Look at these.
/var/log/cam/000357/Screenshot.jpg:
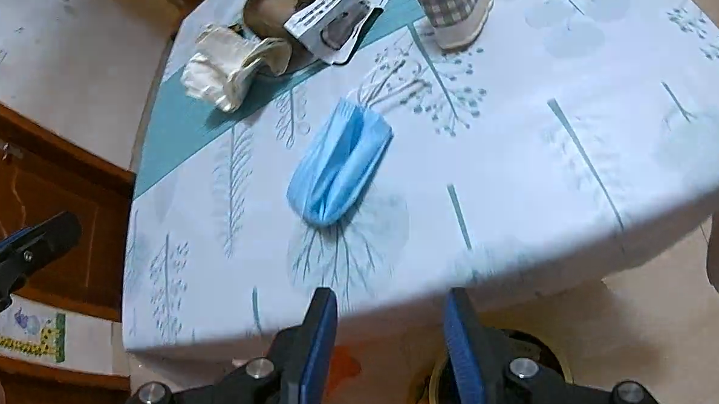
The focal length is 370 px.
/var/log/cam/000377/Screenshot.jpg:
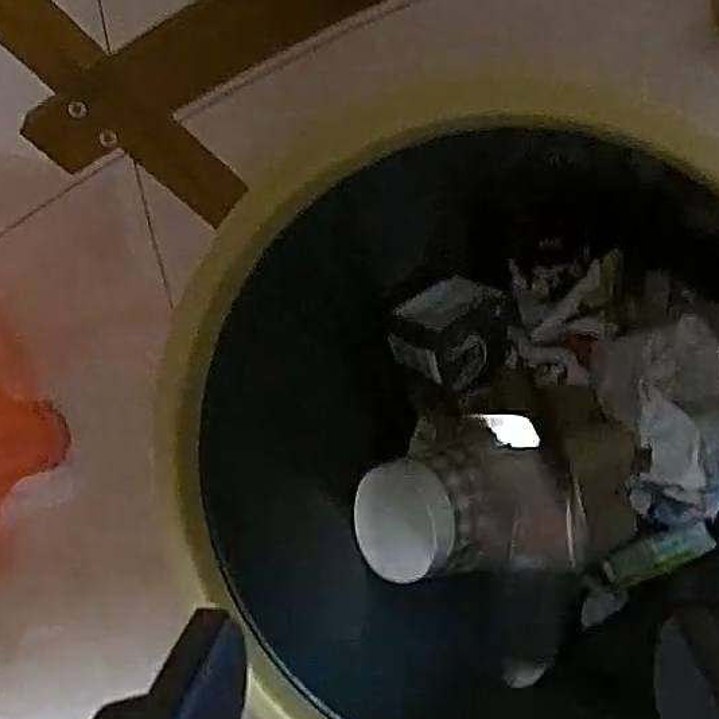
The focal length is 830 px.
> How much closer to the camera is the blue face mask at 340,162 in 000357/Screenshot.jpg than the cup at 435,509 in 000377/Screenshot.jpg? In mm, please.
109 mm.
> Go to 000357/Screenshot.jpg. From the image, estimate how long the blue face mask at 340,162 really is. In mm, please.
89 mm.
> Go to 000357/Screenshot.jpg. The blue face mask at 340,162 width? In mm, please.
48 mm.
